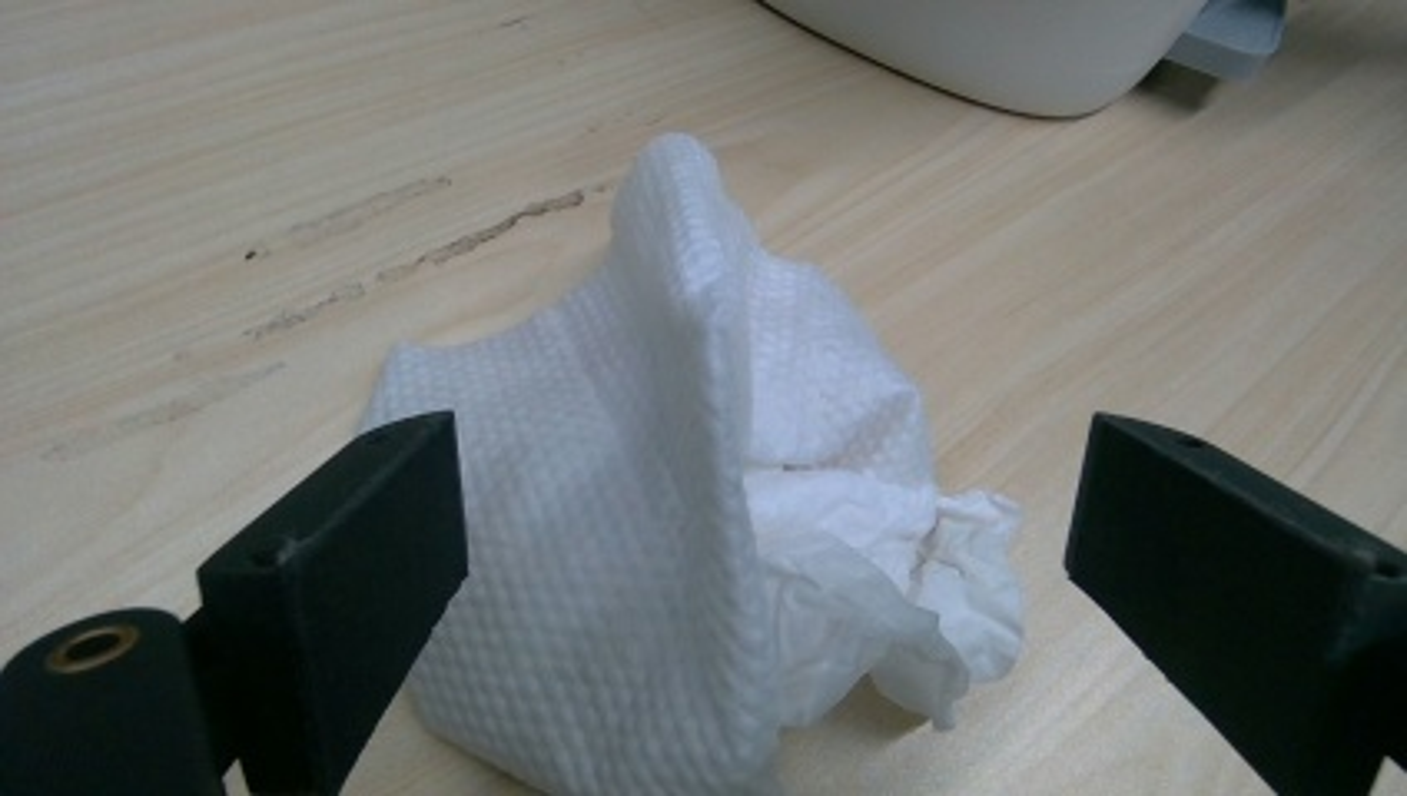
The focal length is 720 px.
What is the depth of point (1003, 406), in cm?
19.1
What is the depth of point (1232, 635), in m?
0.073
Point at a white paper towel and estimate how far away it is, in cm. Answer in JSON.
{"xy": [731, 555], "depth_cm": 10.7}
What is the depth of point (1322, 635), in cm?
6.5
